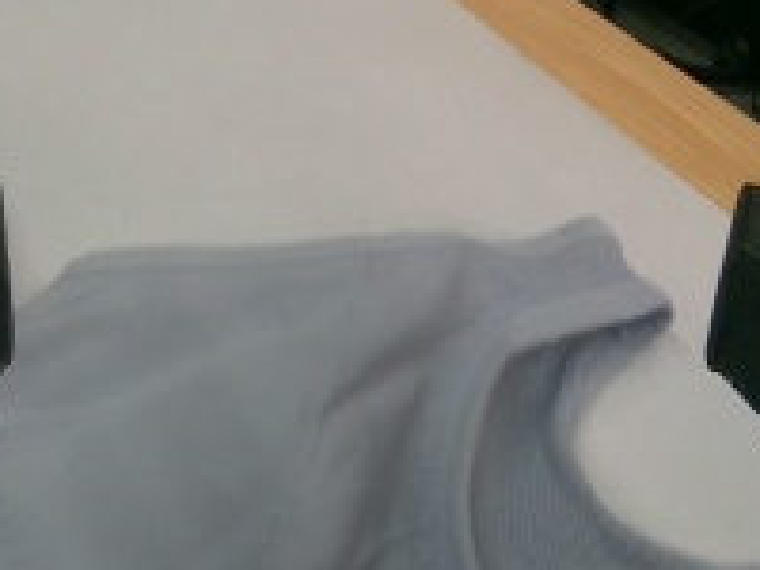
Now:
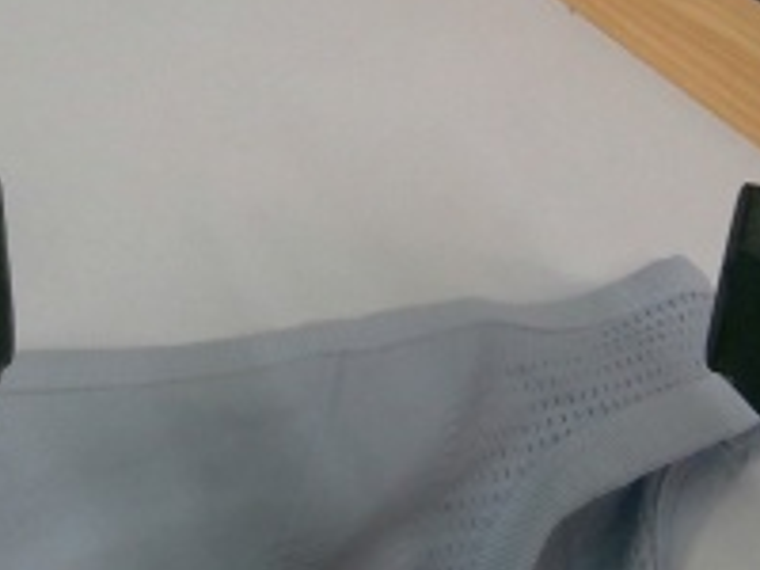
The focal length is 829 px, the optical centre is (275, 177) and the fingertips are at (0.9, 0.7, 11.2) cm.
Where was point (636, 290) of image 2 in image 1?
[563, 236]
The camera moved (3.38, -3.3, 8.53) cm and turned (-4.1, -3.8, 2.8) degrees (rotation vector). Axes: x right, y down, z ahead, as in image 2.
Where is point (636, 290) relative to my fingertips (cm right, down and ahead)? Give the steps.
Match in image 1: (563, 236)
Lens distortion: small
Without the rotation = (563, 236) rotated by (4.1, 3.8, -2.8) degrees = (627, 162)
Shift in y = 162 - 290 = -128 px
Pixels from centre = 162 - 177 = -15 px
Depth = (focal length * move down - pixels from centre * move ahead) / shift = (829 * (-3.3) - (-15) * 8.53) / (-128) = (-2735.7 - (-127.95)) / (-128) = -2607.75 / (-128) = 20.4 cm
Right of the camera = (x - centre x) * depth / focal length = (636 - 275) * 20.4 / 829 = 8.9 cm
Down from the camera = (y - centre y) * depth / focal length = (290 - 177) * 20.4 / 829 = 2.8 cm
From the fingertips = (right, down, depth) - fingertips = (8.9, 2.8, 20.4) - (0.9, 0.7, 11.2) = (8.0, 2.1, 9.2) cm
Would closing now pinch that exact spot? no
